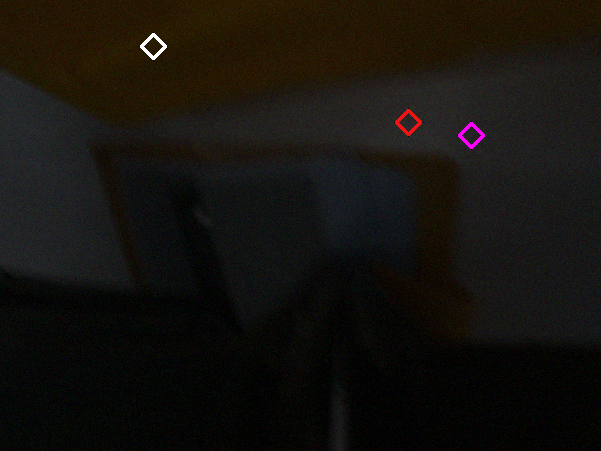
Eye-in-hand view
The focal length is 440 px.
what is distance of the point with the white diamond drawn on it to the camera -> 11.3 centimetres
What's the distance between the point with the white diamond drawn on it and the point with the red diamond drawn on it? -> 7.2 centimetres
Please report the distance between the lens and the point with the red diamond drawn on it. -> 12.9 centimetres
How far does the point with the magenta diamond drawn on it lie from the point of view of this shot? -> 12.0 centimetres
